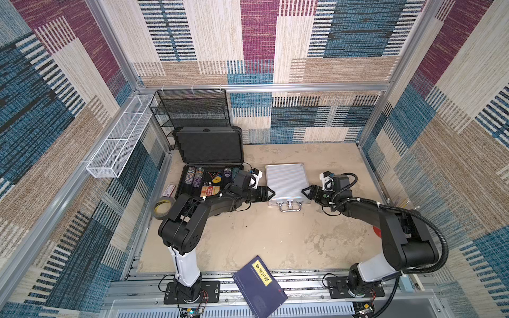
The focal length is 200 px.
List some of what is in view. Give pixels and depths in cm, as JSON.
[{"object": "large black poker case", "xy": [210, 158], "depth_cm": 106.9}, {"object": "green poker chip row", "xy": [235, 172], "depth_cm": 105.4}, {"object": "multicolour poker chip row", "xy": [194, 175], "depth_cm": 105.2}, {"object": "black wire shelf rack", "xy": [171, 110], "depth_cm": 107.6}, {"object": "dark blue book", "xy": [258, 288], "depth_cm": 75.6}, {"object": "red triangle card", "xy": [213, 174], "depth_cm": 107.5}]
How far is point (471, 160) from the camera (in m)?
0.62
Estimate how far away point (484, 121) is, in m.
0.58
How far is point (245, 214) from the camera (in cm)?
95.1
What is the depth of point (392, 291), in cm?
72.7
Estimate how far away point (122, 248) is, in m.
0.83
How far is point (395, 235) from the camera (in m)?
0.47
